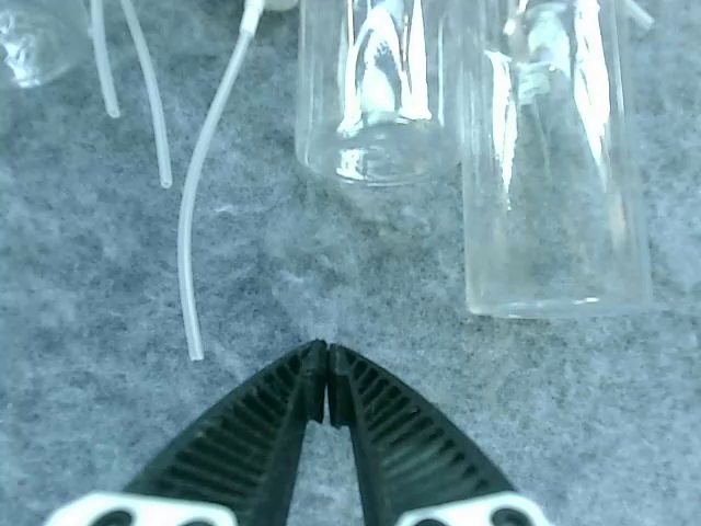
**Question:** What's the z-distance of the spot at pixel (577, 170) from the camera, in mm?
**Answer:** roughly 147 millimeters

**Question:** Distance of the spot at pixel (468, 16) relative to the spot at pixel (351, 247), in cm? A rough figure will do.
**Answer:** roughly 8 centimeters

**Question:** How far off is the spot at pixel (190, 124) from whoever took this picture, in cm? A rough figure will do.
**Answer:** roughly 15 centimeters

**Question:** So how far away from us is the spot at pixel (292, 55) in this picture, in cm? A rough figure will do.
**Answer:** roughly 15 centimeters

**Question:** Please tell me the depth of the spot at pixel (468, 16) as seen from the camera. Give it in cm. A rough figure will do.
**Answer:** roughly 15 centimeters

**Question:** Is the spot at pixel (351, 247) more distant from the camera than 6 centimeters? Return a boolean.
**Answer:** true

